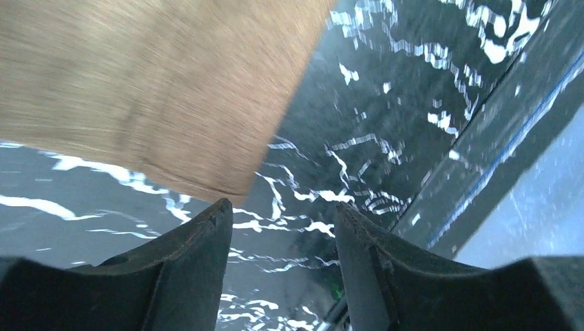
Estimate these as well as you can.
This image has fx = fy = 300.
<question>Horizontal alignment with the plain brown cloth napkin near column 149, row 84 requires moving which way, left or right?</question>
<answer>left</answer>
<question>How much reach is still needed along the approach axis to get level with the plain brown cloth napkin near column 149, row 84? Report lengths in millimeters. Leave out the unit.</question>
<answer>65</answer>
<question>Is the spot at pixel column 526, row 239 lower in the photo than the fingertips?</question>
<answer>yes</answer>
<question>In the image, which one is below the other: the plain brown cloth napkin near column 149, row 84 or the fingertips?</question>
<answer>the fingertips</answer>
